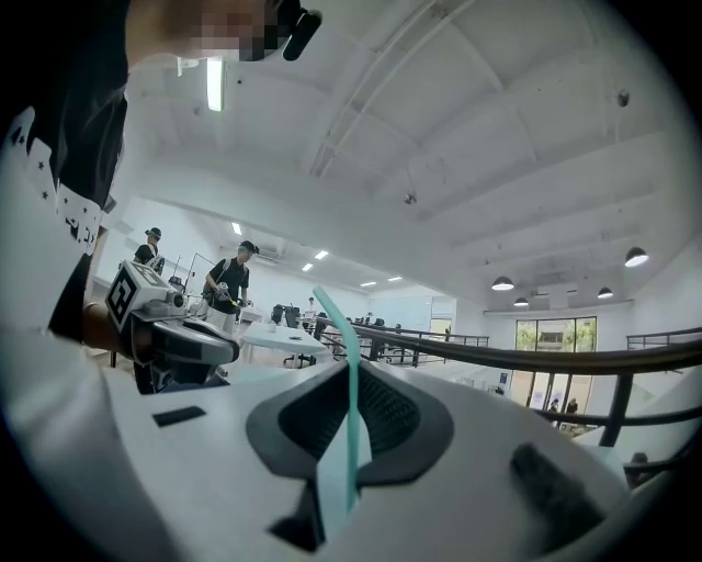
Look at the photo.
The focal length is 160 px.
[request] Depth reading at the spot at pixel (x=461, y=178)? (in m) Answer in JSON.
[reply] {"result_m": 2.45}
[request] Depth reading at the spot at pixel (x=299, y=229)? (in m) Answer in JSON.
[reply] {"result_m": 2.57}
[request] Depth reading at the spot at pixel (x=386, y=209)? (in m) Answer in JSON.
[reply] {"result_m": 3.48}
